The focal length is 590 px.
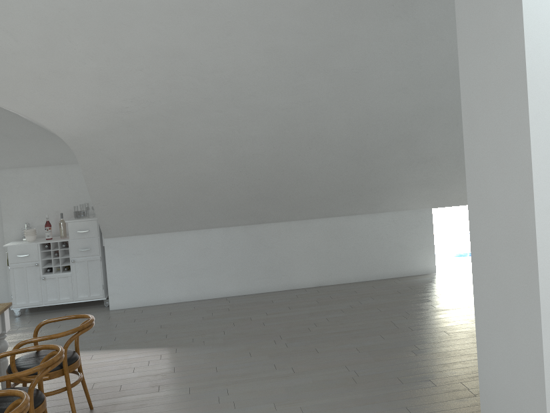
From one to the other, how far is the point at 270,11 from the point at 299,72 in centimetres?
80

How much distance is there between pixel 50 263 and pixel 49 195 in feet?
2.96

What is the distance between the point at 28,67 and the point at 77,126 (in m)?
0.84

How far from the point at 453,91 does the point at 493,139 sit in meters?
3.09

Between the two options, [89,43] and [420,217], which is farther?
[420,217]

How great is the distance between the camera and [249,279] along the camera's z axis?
25.7 ft

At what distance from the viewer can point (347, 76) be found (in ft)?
18.5

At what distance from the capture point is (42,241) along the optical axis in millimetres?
7738

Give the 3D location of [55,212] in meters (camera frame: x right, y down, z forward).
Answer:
(-2.96, 0.08, 8.12)

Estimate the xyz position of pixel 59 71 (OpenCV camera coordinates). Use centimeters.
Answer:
(-185, -116, 506)

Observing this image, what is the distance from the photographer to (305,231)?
7901 mm

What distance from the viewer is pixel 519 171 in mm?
2931

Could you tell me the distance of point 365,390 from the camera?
4477mm

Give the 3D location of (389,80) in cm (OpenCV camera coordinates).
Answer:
(114, -125, 576)

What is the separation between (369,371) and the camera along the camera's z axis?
15.9ft

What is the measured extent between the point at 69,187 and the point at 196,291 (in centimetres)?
226

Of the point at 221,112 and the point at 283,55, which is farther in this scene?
the point at 221,112

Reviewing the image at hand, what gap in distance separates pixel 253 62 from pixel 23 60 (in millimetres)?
1922

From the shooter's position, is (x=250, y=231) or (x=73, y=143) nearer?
(x=73, y=143)

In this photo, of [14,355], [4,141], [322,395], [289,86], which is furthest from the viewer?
[4,141]

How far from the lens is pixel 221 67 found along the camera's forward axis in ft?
17.4

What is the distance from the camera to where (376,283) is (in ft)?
25.8

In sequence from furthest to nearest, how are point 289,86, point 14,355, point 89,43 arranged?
point 289,86 → point 89,43 → point 14,355
